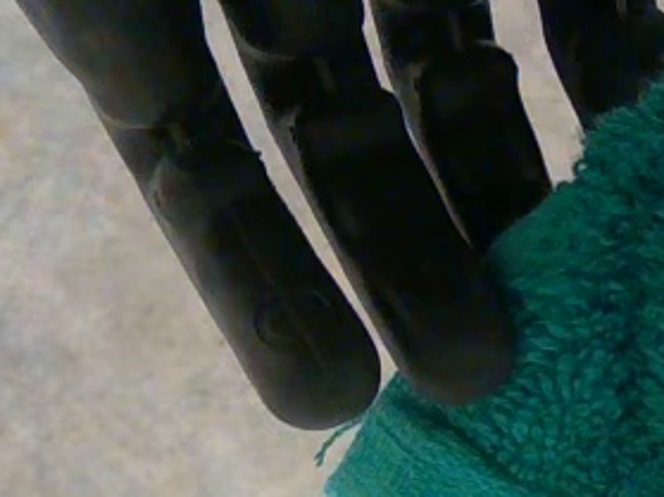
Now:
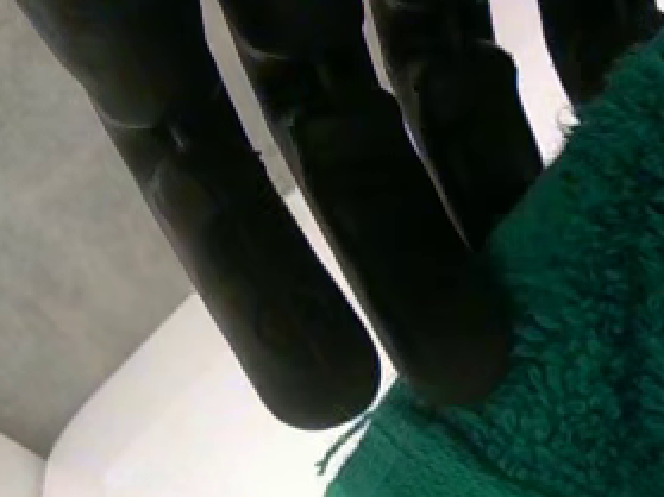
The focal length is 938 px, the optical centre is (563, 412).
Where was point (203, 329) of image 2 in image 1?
out of view
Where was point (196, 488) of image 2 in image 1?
out of view
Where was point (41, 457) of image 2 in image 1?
out of view
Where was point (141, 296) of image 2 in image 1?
out of view
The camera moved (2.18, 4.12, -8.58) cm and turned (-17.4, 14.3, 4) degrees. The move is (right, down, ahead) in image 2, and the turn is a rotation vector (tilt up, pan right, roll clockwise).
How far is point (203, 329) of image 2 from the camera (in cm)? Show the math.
In image 1: out of view, so can't triangulate
Depth by eye ≈ 63.5 cm
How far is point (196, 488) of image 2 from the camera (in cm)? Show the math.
In image 1: out of view, so can't triangulate
Depth by eye ≈ 47.6 cm
